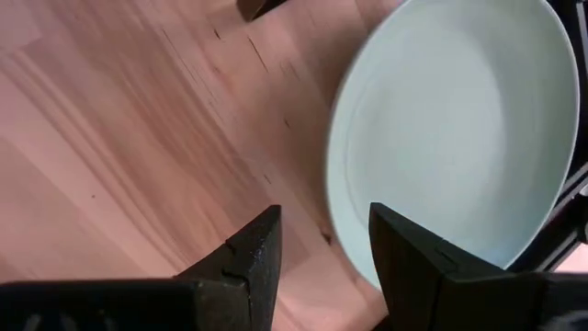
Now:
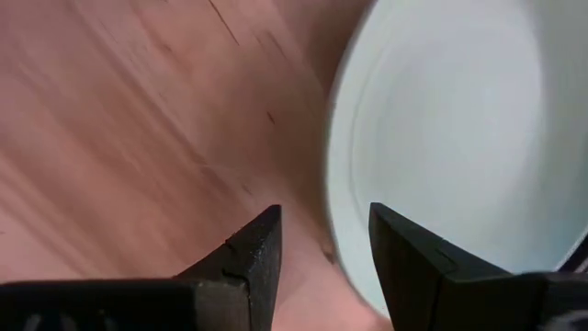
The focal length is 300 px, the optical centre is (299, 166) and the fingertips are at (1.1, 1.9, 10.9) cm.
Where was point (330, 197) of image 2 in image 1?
[329, 190]
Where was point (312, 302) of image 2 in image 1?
[313, 276]
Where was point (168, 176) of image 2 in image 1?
[211, 163]
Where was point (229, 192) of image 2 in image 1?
[254, 179]
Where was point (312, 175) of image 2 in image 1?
[316, 170]
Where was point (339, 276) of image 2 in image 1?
[337, 256]
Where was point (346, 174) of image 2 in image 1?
[342, 170]
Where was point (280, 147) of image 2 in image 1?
[293, 147]
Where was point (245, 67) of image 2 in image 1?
[271, 87]
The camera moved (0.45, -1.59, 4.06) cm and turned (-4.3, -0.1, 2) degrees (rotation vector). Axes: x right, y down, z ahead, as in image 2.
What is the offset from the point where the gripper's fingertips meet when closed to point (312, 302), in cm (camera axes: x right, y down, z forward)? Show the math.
Match in image 1: (313, 276)
Lens distortion: small
Without the rotation = (313, 276) rotated by (4.3, 0.1, -2) degrees = (317, 251)
Shift in y = 251 - 302 = -51 px
Pixels from centre = 251 - 166 = 85 px
Depth = (focal length * move down - pixels from centre * move ahead) / shift = (300 * (-1.59) - 85 * 4.06) / (-51) = (-477 - 345.1) / (-51) = -822.1 / (-51) = 16.1 cm
Right of the camera = (x - centre x) * depth / focal length = (312 - 299) * 16.1 / 300 = 0.7 cm
Down from the camera = (y - centre y) * depth / focal length = (302 - 166) * 16.1 / 300 = 7.3 cm
From the fingertips = (right, down, depth) - fingertips = (0.7, 7.3, 16.1) - (1.1, 1.9, 10.9) = (-0.4, 5.4, 5.2) cm
Would the fingertips close on that exact spot? no
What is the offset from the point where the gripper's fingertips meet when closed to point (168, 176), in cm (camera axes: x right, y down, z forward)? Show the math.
Match in image 1: (211, 163)
Lens distortion: small
Without the rotation = (211, 163) rotated by (4.3, 0.1, -2) degrees = (211, 144)
Shift in x = 211 - 168 = 43 px
Pixels from centre = 211 - 299 = -88 px
Depth = (focal length * move right - pixels from centre * move ahead) / shift = (300 * 0.45 - (-88) * 4.06) / 43 = (135 - (-357.28)) / 43 = 492.28 / 43 = 11.4 cm
Right of the camera = (x - centre x) * depth / focal length = (168 - 299) * 11.4 / 300 = -5.0 cm
Down from the camera = (y - centre y) * depth / focal length = (176 - 166) * 11.4 / 300 = 0.4 cm
From the fingertips = (right, down, depth) - fingertips = (-5.0, 0.4, 11.4) - (1.1, 1.9, 10.9) = (-6.1, -1.5, 0.5) cm
Would the fingertips close on that exact spot? no
